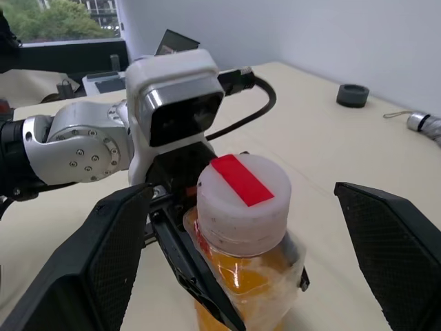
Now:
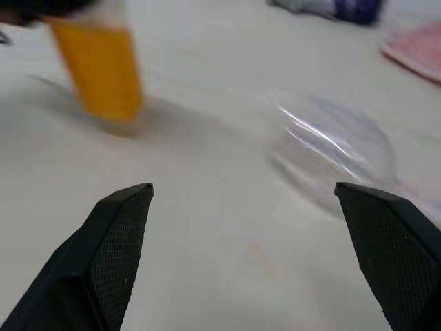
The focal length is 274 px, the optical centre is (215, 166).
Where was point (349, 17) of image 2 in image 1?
out of view
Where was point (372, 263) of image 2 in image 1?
on the gripper
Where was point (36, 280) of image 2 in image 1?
on the gripper
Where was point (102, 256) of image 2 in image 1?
on the gripper
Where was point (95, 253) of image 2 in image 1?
on the gripper
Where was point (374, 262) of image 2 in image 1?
on the gripper
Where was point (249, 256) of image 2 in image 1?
out of view
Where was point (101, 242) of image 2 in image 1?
on the gripper
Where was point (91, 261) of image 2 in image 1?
on the gripper
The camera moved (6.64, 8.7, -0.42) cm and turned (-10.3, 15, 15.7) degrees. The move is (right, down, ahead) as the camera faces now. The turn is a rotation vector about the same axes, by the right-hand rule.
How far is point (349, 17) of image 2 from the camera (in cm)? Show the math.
Match in image 1: out of view, so can't triangulate
Estimated depth ≈ 50.8 cm
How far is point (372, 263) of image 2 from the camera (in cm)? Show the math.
Match in image 1: it moves with the camera, so can't triangulate
Estimated depth ≈ 7.9 cm
